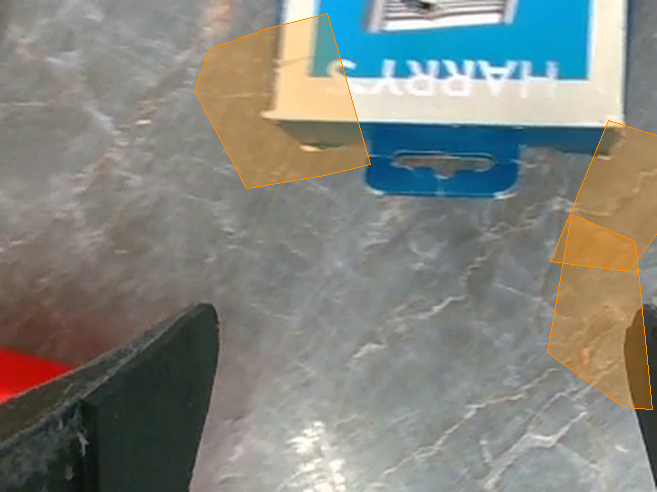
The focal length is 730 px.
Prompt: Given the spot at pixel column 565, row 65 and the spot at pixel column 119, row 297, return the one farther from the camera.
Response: spot at pixel column 119, row 297

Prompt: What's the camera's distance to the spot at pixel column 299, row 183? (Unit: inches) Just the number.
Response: 10.7

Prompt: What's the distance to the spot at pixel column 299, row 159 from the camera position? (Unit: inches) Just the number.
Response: 10.8

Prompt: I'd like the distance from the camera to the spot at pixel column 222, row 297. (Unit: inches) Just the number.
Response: 11.0

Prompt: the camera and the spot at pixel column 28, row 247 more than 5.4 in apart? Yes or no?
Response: Yes

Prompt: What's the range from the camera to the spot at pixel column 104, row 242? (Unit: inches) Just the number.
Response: 11.6

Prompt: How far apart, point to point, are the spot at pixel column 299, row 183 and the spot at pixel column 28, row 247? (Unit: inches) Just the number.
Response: 4.5

